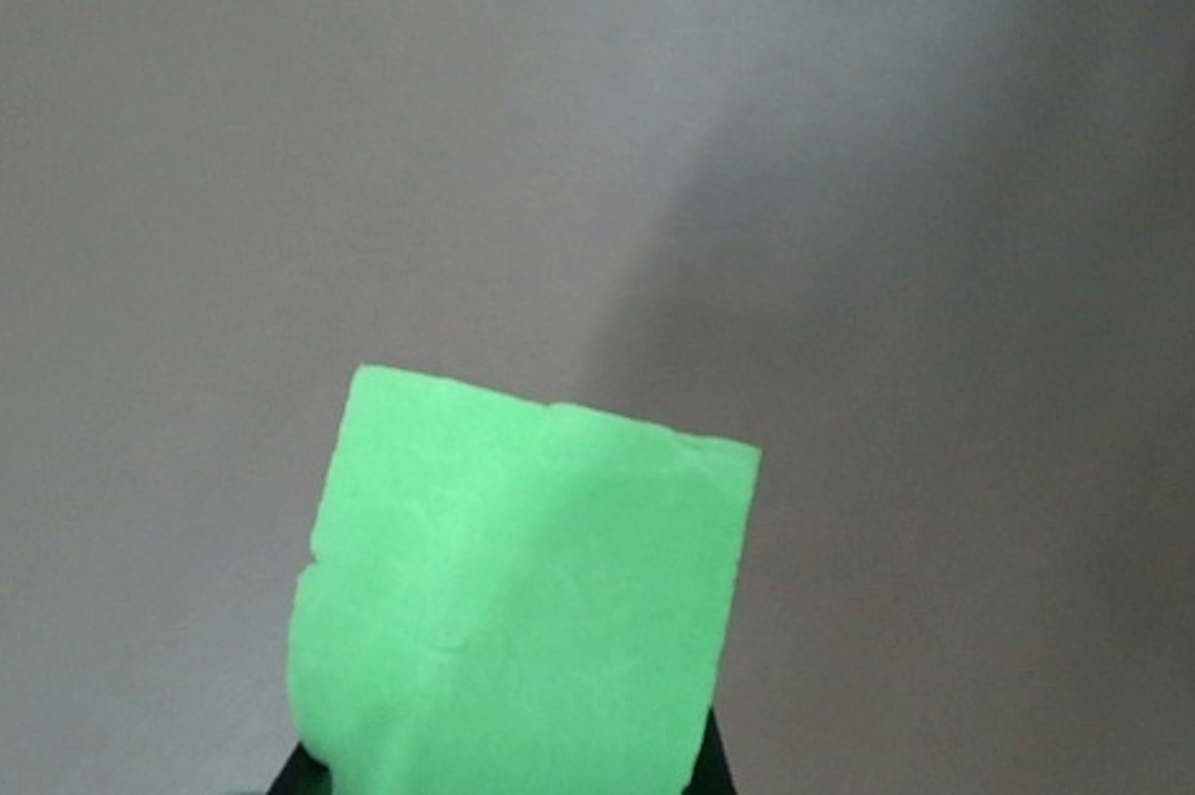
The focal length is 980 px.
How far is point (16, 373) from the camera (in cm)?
33.7
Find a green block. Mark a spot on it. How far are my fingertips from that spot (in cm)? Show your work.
Where the fingertips would meet: pixel (516, 784), depth ~ 16.4 cm
Green block: pixel (510, 606), depth ~ 13.0 cm
Forward = object depth - fingertip depth = 13.0 - 16.4 = -3.4 cm
Right of the fingertips ~ 0.1 cm
Down from the fingertips ~ -3.7 cm
Total distance = sqrt(forward**2 + right**2 + down**2) = sqrt((-3.4)**2 + 0.1**2 + (-3.7)**2) = 5.0 cm
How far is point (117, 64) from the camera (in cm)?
33.9
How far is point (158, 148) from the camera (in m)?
0.339
